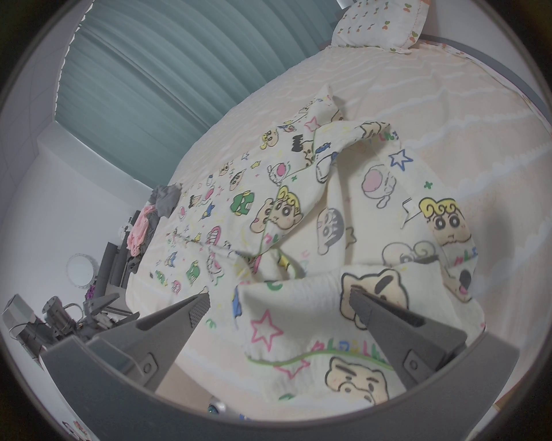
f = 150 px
> I want to know how far the spot at pixel (205, 249) is from the spot at pixel (222, 88). (in metres) Number only.
1.567
> I'm trying to figure out how much farther back the spot at pixel (249, 162) is than the spot at pixel (273, 240). Any idea in metres? Number only.
0.141
> camera to the spot at pixel (303, 187) distance pls
(in metres) Number only.
0.144
> Work out how far the spot at pixel (205, 249) is from the camera's viewpoint. (in metres) Number only.
0.234
> The spot at pixel (357, 269) is it farther from camera than the spot at pixel (229, 221)? Reply YES or NO.
NO.
> Distance of the spot at pixel (222, 88) from the lens in metres? Number only.
1.054
